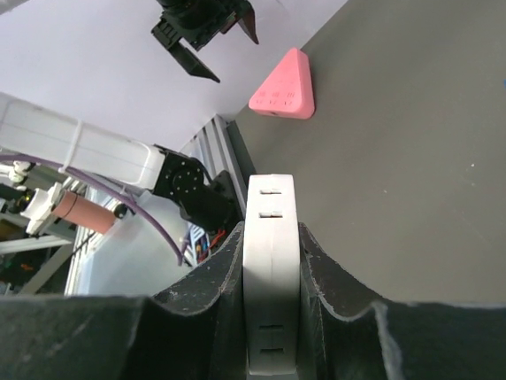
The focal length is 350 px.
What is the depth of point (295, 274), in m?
0.094
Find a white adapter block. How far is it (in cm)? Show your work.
Location: (272, 259)
Opposite edges: (243, 275), (299, 275)
Apparent size = 299 - 243 = 56 px
Real size ≈ 1.5 cm
Distance = focal length * real size / apparent size = 350 * 1.5 / 56 = 9.4 cm
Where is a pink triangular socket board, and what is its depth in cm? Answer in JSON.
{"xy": [284, 96], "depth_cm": 57.0}
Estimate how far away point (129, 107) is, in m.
0.738
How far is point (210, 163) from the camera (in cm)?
69.9
